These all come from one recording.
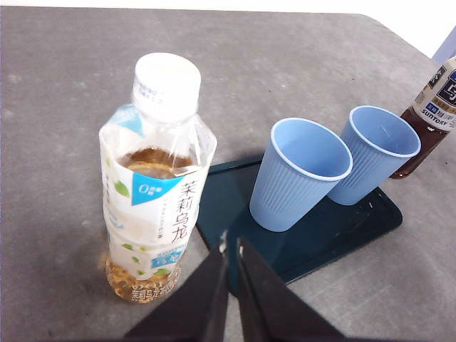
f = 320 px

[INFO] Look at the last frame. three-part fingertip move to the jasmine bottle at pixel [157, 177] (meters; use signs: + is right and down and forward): -0.04, -0.01, 0.04
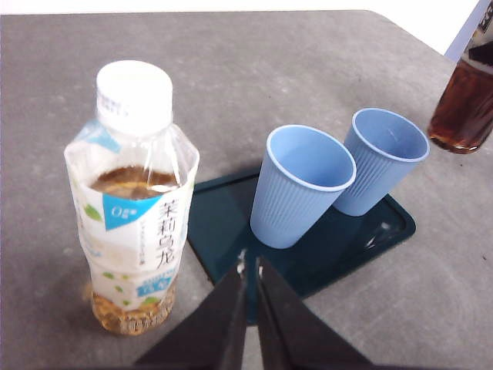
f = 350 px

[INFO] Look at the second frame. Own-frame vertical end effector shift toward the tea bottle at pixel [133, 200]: up
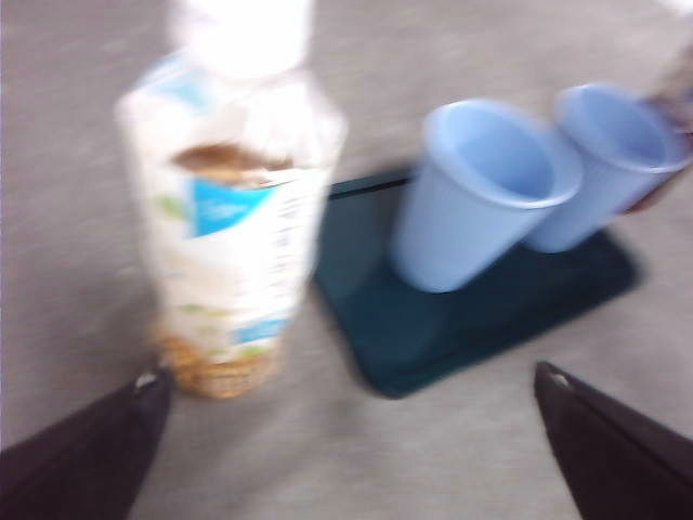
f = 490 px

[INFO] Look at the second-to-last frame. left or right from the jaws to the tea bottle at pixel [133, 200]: left
